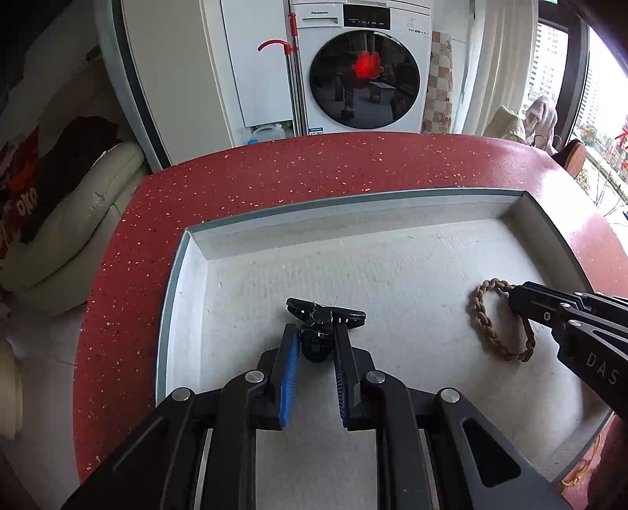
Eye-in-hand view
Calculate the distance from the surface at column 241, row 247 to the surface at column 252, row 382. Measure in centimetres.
About 11.2 centimeters, straight-line.

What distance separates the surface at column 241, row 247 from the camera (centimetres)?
It's roughly 16.6 centimeters from the lens.

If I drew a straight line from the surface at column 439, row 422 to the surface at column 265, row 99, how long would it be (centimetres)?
Estimated: 114.8 centimeters.

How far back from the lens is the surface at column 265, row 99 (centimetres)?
Its depth is about 85.2 centimeters.

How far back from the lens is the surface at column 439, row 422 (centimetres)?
Close to 5.6 centimeters.

